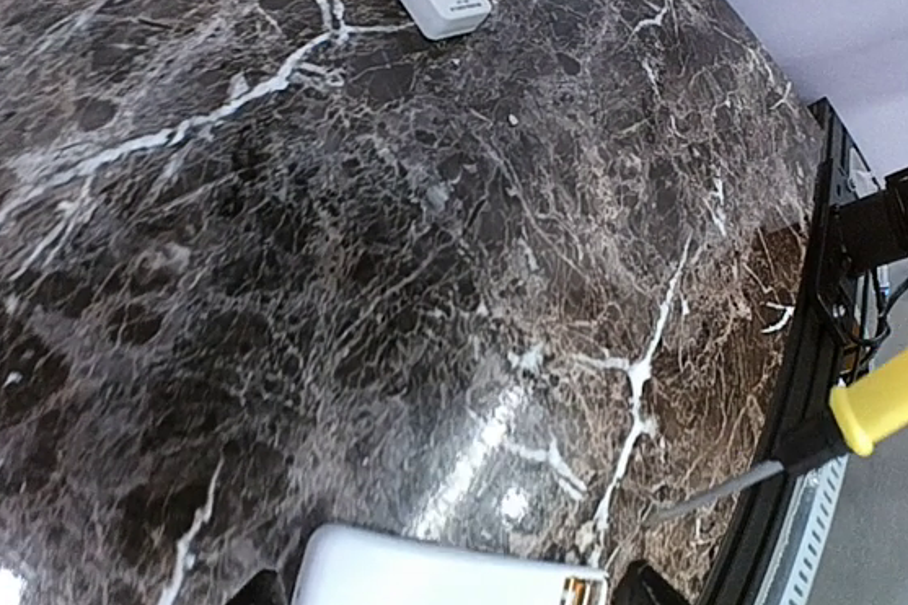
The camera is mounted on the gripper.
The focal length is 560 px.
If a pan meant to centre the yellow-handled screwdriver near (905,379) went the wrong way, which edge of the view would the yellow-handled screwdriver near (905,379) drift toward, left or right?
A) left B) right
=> B) right
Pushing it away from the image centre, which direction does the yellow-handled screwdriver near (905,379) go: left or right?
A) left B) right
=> B) right
